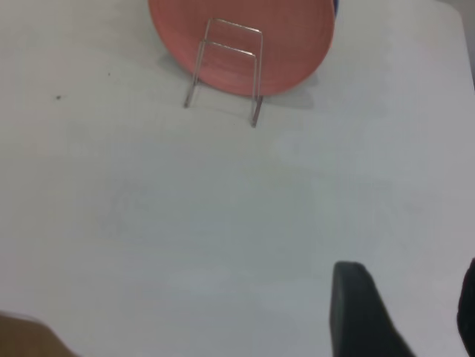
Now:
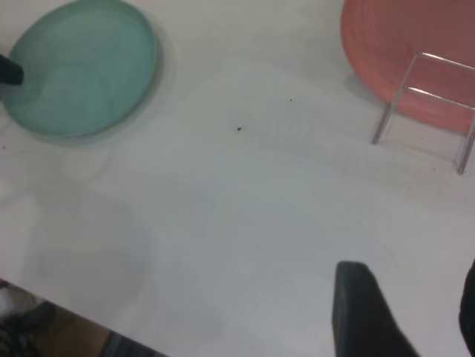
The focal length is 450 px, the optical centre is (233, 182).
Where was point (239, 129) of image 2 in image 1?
[58, 97]
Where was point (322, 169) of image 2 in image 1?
[142, 129]
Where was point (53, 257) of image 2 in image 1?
out of view
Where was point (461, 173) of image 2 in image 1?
[254, 126]
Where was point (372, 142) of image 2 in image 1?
[184, 105]
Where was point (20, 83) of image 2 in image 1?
out of view
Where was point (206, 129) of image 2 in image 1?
[24, 98]
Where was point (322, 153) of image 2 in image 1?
[141, 116]
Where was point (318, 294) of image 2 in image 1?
[146, 229]
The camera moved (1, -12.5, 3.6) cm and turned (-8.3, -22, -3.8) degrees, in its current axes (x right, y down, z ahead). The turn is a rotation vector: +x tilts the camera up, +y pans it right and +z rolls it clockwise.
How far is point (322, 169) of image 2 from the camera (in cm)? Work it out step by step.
In image 1: (142, 129)
Lens distortion: small
Without the rotation = (142, 129) rotated by (8.3, 22, 3.8) degrees = (323, 60)
Parallax in y = 60 - 169 = -109 px
Pixels from centre = 60 - 182 = -122 px
Depth = (focal length * move down - pixels from centre * move ahead) / parallax = (450 * (-12.5) - (-122) * 3.6) / (-109) = (-5625 - (-439.2)) / (-109) = -5185.8 / (-109) = 47.6 cm
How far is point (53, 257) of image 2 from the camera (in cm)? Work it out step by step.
In image 1: out of view, so can't triangulate
Depth by eye ~ 50.0 cm
